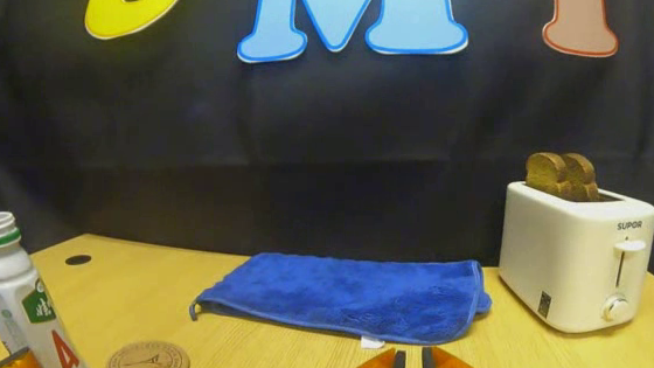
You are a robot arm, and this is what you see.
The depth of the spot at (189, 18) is 62 centimeters.
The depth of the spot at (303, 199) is 64 centimeters.
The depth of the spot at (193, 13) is 62 centimeters.
